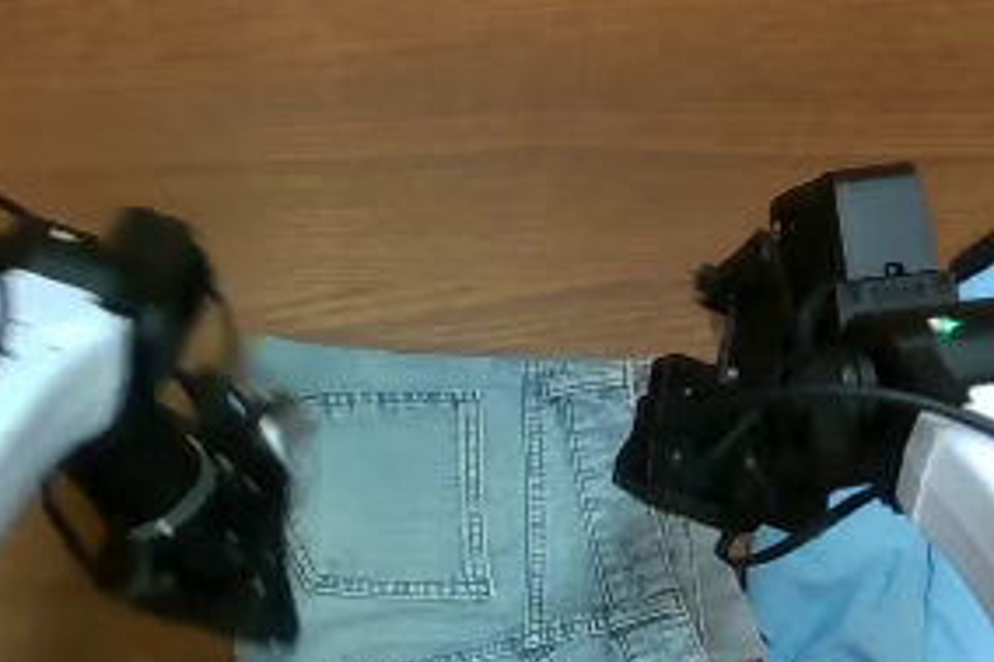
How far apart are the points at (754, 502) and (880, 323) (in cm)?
16.1
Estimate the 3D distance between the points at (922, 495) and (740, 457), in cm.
15.0
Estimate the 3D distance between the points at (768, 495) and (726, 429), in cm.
3.5
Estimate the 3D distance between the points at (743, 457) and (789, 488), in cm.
2.4
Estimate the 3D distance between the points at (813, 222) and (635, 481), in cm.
14.2
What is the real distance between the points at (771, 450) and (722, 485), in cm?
4.0
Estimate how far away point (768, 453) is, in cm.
69.9
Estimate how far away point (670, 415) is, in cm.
73.8
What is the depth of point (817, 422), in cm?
61.6
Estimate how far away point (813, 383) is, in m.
0.616
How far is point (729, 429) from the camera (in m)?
0.720
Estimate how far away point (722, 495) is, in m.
0.742
